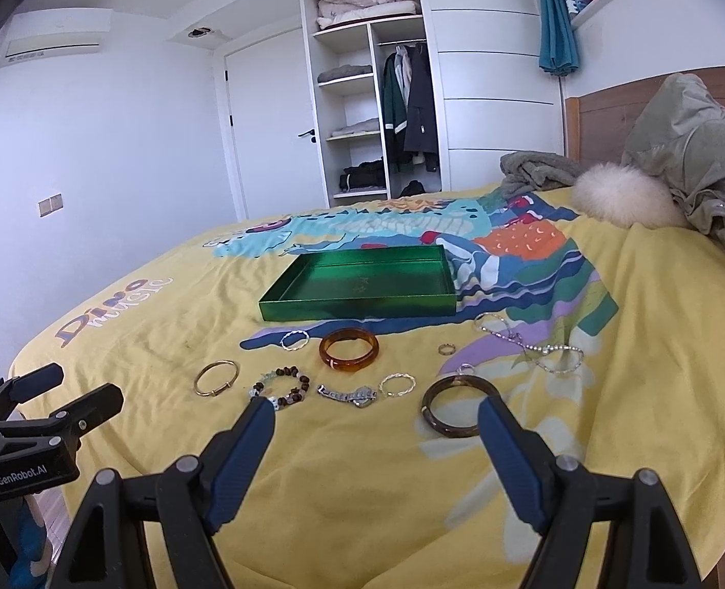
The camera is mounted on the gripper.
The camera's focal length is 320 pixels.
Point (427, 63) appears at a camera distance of 144 cm.
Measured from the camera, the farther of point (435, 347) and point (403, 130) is point (403, 130).
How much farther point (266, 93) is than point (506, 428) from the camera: 209 cm.
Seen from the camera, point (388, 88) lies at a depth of 160 cm.
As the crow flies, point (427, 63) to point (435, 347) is 179 cm.
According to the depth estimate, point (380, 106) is 163 cm from the camera.
